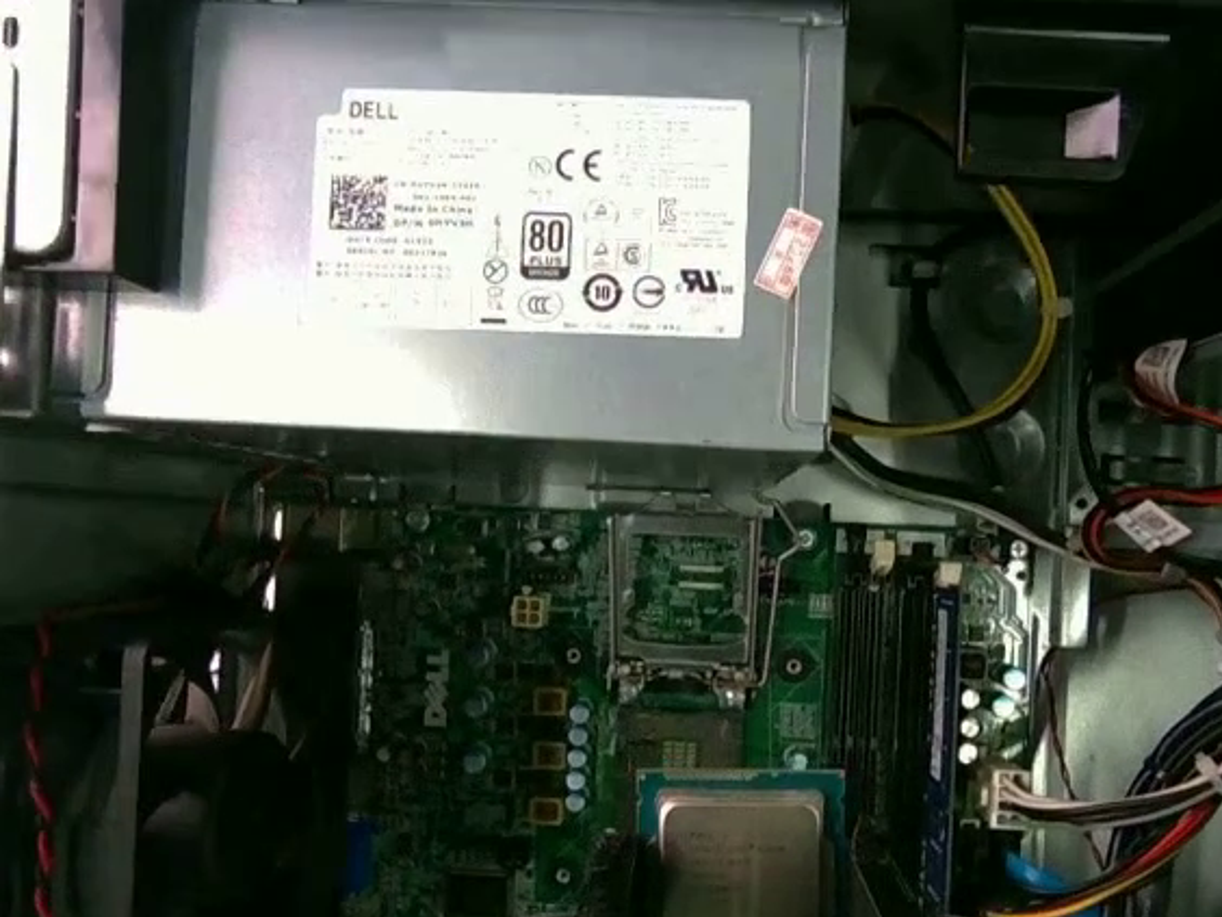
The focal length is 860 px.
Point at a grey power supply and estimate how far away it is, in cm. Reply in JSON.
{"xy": [479, 215], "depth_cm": 15.2}
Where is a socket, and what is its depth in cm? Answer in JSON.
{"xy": [683, 592], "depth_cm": 29.2}
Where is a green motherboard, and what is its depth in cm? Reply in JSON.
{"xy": [466, 718], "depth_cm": 29.3}
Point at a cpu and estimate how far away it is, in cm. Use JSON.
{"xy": [739, 874], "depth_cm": 15.0}
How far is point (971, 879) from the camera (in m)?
0.269
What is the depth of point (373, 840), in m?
0.293
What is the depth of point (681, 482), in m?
0.257
